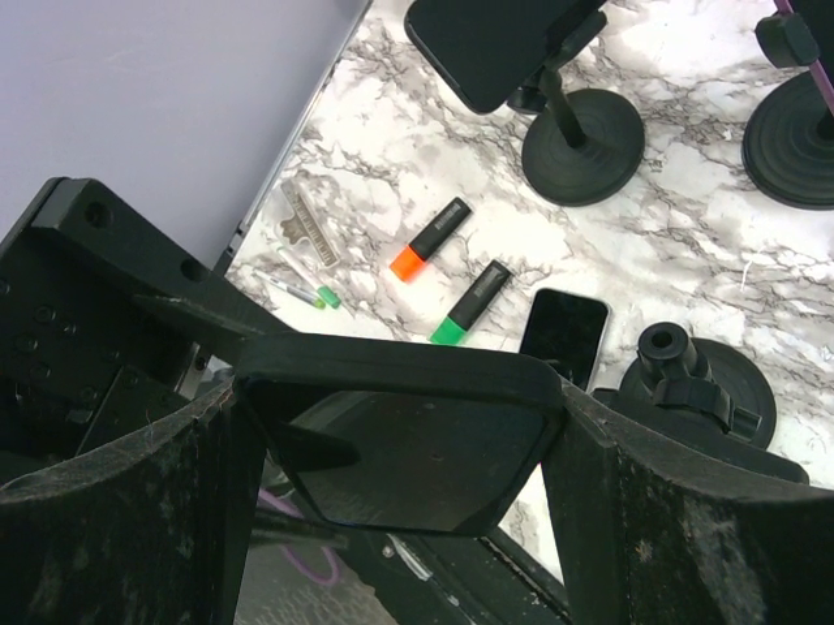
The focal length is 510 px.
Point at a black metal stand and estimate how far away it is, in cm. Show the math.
Position in the image: (789, 136)
Opposite edges: (788, 82), (788, 205)
Apparent span = 205 - 82 = 123 px
True span ≈ 9.7 cm
Depth = focal length * true span / apparent span = 510 * 9.7 / 123 = 40.2 cm
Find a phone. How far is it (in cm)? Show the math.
Position in the image: (566, 322)
Opposite edges: (525, 327), (598, 347)
Apparent span = sqrt((598 - 525)^2 + (347 - 327)^2) = 76 px
True span ≈ 6.8 cm
Depth = focal length * true span / apparent span = 510 * 6.8 / 76 = 45.6 cm
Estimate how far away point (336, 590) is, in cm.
54.7
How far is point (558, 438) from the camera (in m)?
0.119
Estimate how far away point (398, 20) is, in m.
0.621
